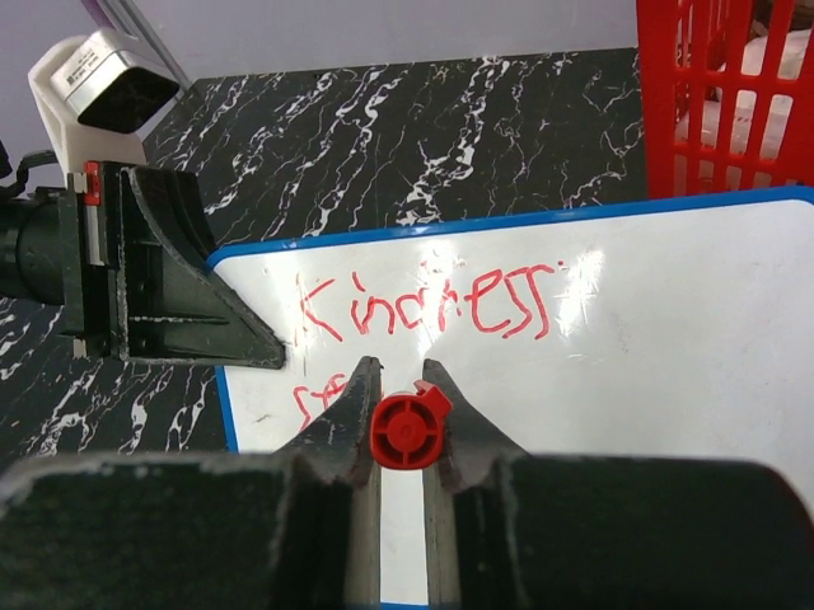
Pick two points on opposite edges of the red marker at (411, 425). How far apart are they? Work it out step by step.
Physical size ≈ 1.3 cm
Opposite edges: (373, 417), (443, 432)
Size in pixels = √((443 - 373)² + (432 - 417)²) = 72 px
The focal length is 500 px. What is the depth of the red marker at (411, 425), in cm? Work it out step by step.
Depth = focal length × physical size / size in pixels = 500 × 1.3 / 72 = 9.0 cm
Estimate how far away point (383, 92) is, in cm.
63.0
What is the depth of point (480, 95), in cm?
56.7
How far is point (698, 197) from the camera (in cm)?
21.7
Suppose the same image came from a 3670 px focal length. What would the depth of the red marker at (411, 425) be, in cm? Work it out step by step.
Depth = focal length × physical size / size in pixels = 3670 × 1.3 / 72 = 66.3 cm
